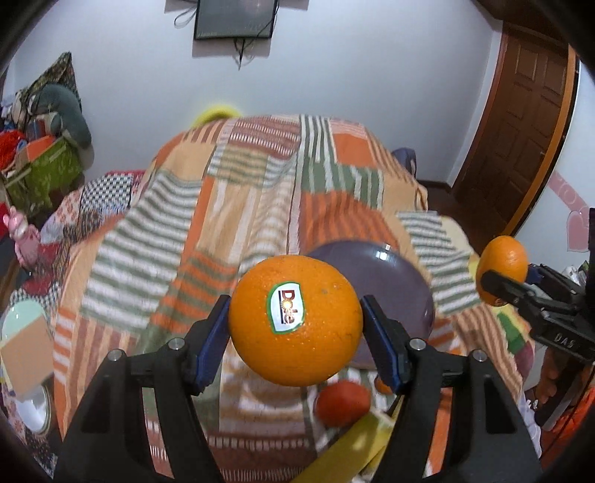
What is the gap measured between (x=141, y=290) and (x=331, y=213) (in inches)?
12.53

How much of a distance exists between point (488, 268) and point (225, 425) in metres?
0.26

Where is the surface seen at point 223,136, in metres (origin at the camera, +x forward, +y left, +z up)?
(0.465, 0.170, 0.235)

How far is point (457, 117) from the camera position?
4.599ft

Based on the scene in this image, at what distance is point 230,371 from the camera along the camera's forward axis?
0.626 ft

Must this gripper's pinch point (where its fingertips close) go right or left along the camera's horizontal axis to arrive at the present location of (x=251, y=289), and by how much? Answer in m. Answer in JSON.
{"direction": "left", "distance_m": 0.020}

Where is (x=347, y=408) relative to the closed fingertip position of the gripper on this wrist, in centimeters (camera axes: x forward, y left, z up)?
(1.8, -4.1, -10.5)

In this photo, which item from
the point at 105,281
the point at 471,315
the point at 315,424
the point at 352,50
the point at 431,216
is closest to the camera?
the point at 315,424

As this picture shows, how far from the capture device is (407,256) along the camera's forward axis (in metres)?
0.34

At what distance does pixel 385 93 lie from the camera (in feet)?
3.92

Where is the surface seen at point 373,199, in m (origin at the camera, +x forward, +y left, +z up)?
(0.480, -0.166, 0.089)

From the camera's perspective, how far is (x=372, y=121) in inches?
52.57

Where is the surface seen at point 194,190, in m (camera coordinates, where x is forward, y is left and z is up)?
(0.376, 0.187, 0.090)

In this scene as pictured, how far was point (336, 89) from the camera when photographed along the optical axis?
3.718ft

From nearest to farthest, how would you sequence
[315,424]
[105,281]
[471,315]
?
[315,424] → [105,281] → [471,315]

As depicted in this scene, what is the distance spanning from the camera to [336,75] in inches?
41.94

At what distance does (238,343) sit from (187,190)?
355 millimetres

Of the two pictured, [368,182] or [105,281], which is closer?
[105,281]

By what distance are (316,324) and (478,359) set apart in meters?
0.07

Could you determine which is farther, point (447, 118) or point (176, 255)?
point (447, 118)

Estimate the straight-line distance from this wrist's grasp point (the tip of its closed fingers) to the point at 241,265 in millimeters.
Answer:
177

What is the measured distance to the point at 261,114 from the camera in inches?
45.43

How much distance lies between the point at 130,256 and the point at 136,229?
4.5cm

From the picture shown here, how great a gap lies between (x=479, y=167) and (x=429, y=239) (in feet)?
6.24

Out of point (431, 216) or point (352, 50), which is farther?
point (352, 50)

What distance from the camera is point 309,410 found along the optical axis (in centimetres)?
17.2

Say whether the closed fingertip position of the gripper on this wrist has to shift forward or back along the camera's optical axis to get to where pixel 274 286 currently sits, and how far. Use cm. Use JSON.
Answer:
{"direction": "back", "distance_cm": 3.8}
